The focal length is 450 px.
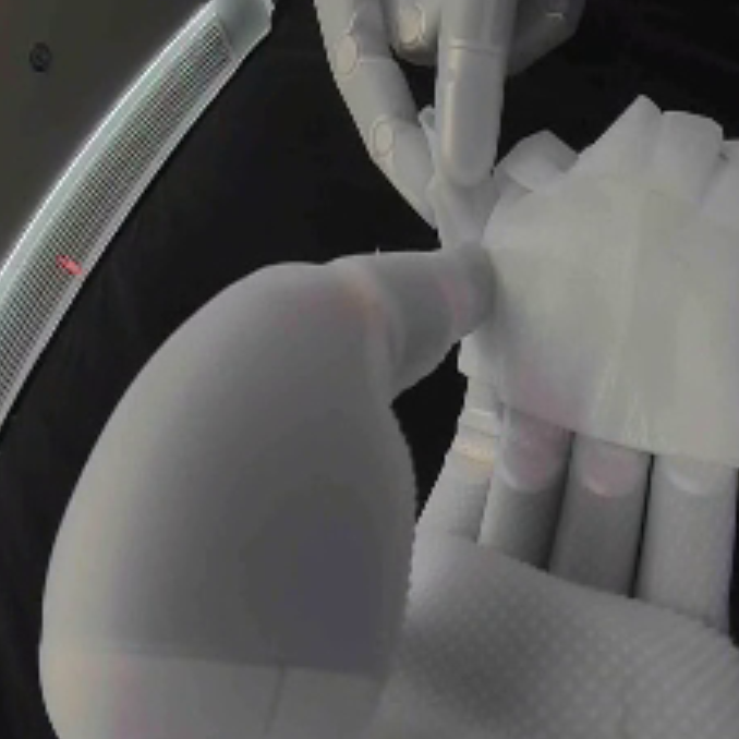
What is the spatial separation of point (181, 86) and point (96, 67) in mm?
292

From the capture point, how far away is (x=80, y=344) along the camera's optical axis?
45.26 inches

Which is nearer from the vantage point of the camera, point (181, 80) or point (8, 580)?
point (8, 580)

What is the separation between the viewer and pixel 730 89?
2.166 feet

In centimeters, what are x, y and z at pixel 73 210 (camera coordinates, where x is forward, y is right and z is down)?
(116.2, -91.7, -37.6)

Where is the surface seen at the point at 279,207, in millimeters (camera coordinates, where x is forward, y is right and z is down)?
(1043, -221, -315)

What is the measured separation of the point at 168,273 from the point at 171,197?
0.844 feet

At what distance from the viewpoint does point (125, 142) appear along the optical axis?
3.984 feet

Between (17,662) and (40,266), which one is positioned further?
(40,266)

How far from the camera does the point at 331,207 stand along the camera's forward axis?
97.9cm

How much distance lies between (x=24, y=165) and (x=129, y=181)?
13.42 inches

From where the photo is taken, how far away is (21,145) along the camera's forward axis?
98.4 cm

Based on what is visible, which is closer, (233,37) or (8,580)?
(8,580)

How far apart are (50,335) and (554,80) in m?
1.53

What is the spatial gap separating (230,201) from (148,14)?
617mm

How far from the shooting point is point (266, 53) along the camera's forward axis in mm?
1382

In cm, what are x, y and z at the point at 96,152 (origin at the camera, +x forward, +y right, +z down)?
(115.5, -84.7, -52.1)

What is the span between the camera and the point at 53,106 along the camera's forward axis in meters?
1.02

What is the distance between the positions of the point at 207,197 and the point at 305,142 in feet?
1.03

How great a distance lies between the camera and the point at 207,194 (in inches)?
46.58

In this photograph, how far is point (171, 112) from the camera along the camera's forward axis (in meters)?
1.29
